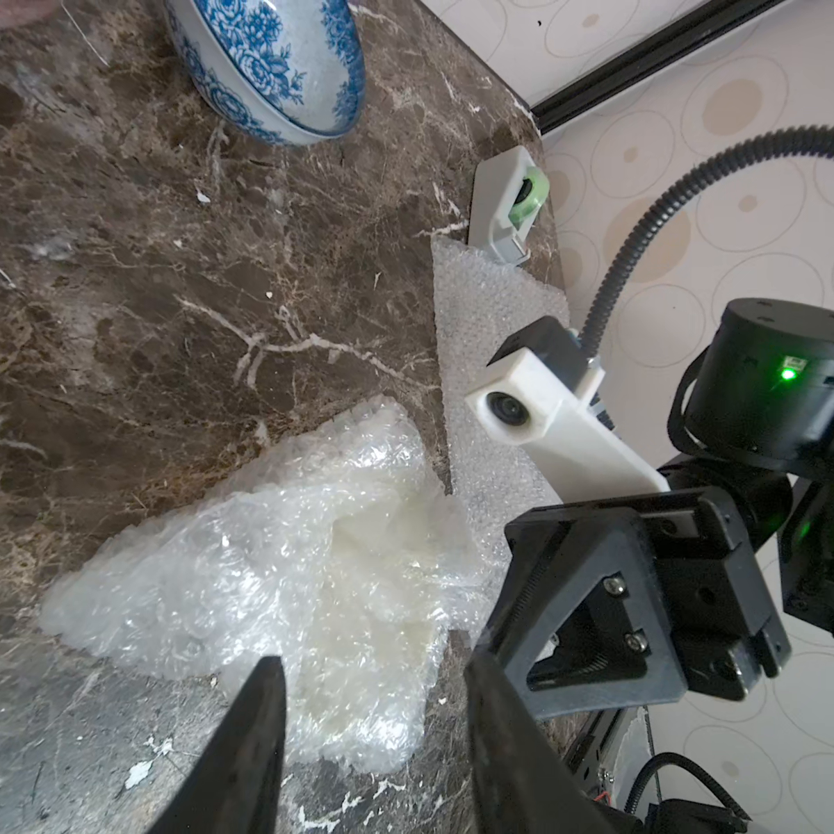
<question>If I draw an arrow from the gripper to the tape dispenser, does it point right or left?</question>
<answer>right</answer>
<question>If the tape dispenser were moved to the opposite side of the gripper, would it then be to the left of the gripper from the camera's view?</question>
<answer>yes</answer>
